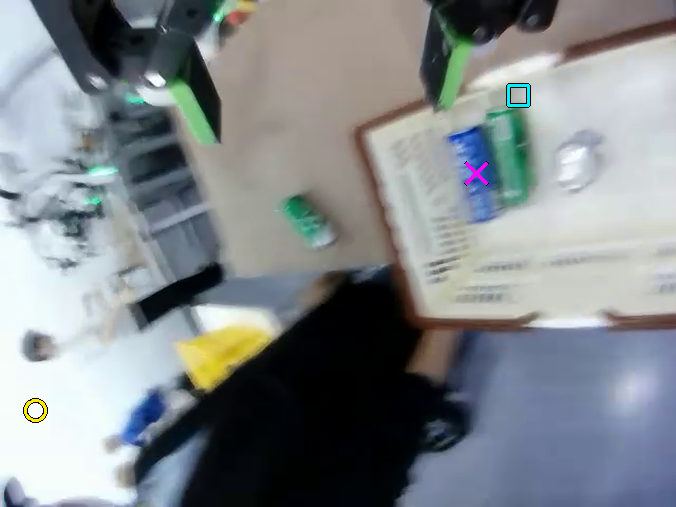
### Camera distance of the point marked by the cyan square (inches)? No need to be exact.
Roughly 18 inches

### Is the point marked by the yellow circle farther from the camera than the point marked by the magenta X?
Yep

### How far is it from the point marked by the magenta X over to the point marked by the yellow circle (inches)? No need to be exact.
Roughly 149 inches

